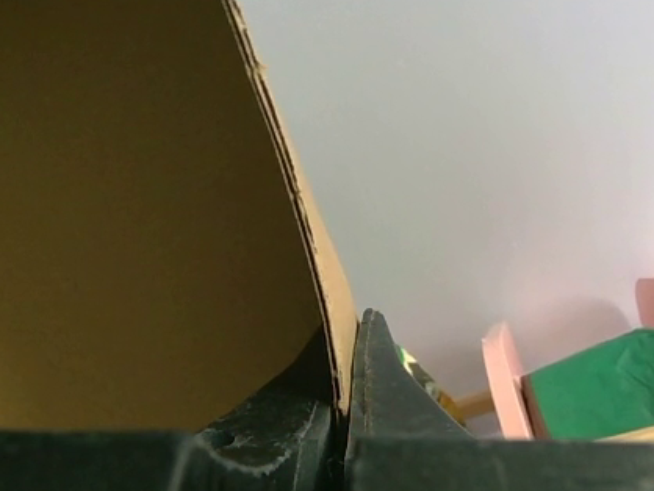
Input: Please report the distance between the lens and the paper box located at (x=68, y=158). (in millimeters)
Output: 158
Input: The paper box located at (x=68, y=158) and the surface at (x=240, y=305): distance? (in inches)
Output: 2.2
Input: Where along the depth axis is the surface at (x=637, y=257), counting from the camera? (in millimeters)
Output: 683
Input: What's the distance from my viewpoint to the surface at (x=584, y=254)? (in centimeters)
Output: 69.0
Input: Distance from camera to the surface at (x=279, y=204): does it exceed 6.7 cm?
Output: yes
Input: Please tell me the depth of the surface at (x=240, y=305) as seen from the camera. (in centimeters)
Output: 15.4
